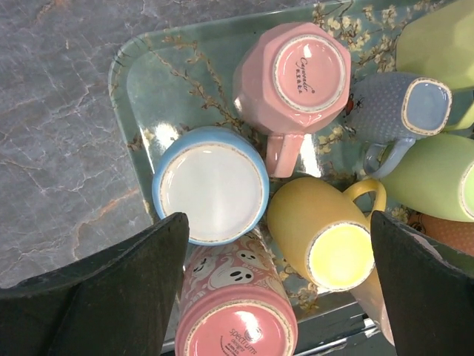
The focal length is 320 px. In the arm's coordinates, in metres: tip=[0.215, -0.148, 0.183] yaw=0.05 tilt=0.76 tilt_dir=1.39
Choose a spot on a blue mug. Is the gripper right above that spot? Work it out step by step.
Blue mug: pixel (210, 181)
Where the gripper would land: (254, 189)
Error right in the picture ≈ -0.030 m
Error up in the picture ≈ 0.006 m
Picture right, in the arm's axes = (cos(yaw), sin(yaw)) = (cos(0.05), sin(0.05)) = (0.999, 0.050)
Picture up, in the arm's axes = (-sin(yaw), cos(yaw)) = (-0.050, 0.999)
Move = error right * picture right + error up * picture up = -0.030 * (0.999, 0.050) + 0.006 * (-0.050, 0.999) = (-0.030, 0.004) m
Goal = tip + move = (0.215, -0.148) + (-0.030, 0.004) = (0.185, -0.144) m
Length of the move = sqrt((-0.030)^2 + 0.004^2) = 0.030 m
Lined up (within 0.02 m)? 0.030 >= 0.02, so no
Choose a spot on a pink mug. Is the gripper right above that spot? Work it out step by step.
Pink mug: pixel (293, 70)
Where the gripper would land: (254, 189)
Error right in the picture ≈ 0.023 m
Error up in the picture ≈ 0.077 m
Picture right, in the arm's axes = (cos(yaw), sin(yaw)) = (cos(0.05), sin(0.05)) = (0.999, 0.050)
Picture up, in the arm's axes = (-sin(yaw), cos(yaw)) = (-0.050, 0.999)
Move = error right * picture right + error up * picture up = 0.023 * (0.999, 0.050) + 0.077 * (-0.050, 0.999) = (0.019, 0.078) m
Goal = tip + move = (0.215, -0.148) + (0.019, 0.078) = (0.234, -0.070) m
Length of the move = sqrt(0.019^2 + 0.078^2) = 0.080 m
Lined up (within 0.02 m)? 0.080 >= 0.02, so no
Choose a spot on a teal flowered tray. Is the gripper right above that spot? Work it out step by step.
Teal flowered tray: pixel (173, 66)
Where the gripper would land: (254, 189)
Error right in the picture ≈ -0.058 m
Error up in the picture ≈ 0.097 m
Picture right, in the arm's axes = (cos(yaw), sin(yaw)) = (cos(0.05), sin(0.05)) = (0.999, 0.050)
Picture up, in the arm's axes = (-sin(yaw), cos(yaw)) = (-0.050, 0.999)
Move = error right * picture right + error up * picture up = -0.058 * (0.999, 0.050) + 0.097 * (-0.050, 0.999) = (-0.063, 0.094) m
Goal = tip + move = (0.215, -0.148) + (-0.063, 0.094) = (0.152, -0.054) m
Length of the move = sqrt((-0.063)^2 + 0.094^2) = 0.113 m
Lined up (within 0.02 m)? 0.113 >= 0.02, so no
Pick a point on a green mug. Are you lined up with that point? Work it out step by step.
Green mug: pixel (452, 179)
Where the gripper would land: (254, 189)
Error right in the picture ≈ 0.158 m
Error up in the picture ≈ 0.002 m
Picture right, in the arm's axes = (cos(yaw), sin(yaw)) = (cos(0.05), sin(0.05)) = (0.999, 0.050)
Picture up, in the arm's axes = (-sin(yaw), cos(yaw)) = (-0.050, 0.999)
Move = error right * picture right + error up * picture up = 0.158 * (0.999, 0.050) + 0.002 * (-0.050, 0.999) = (0.158, 0.010) m
Goal = tip + move = (0.215, -0.148) + (0.158, 0.010) = (0.373, -0.138) m
Length of the move = sqrt(0.158^2 + 0.010^2) = 0.158 m
Lined up (within 0.02 m)? 0.158 >= 0.02, so no
